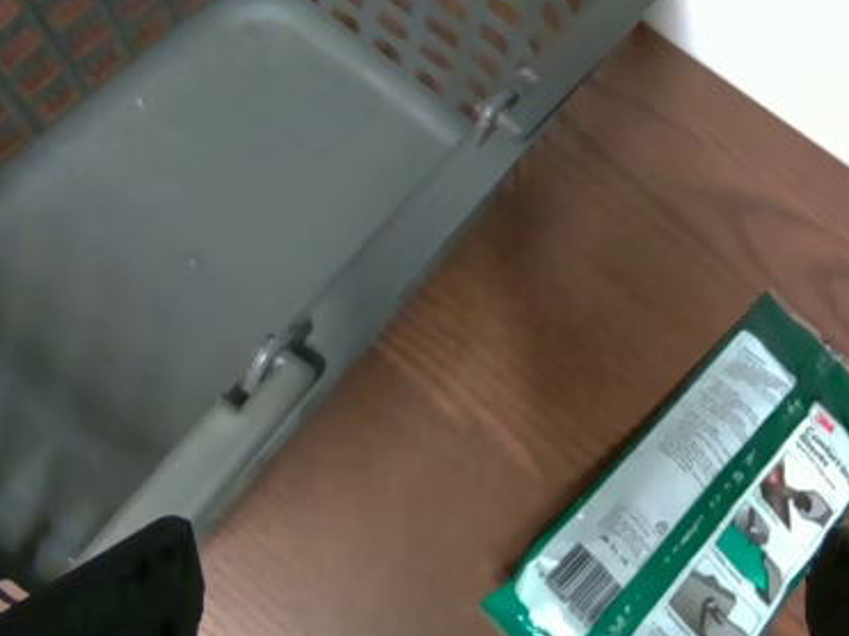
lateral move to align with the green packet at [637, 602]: right 7.1 cm
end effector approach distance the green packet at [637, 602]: 23.5 cm
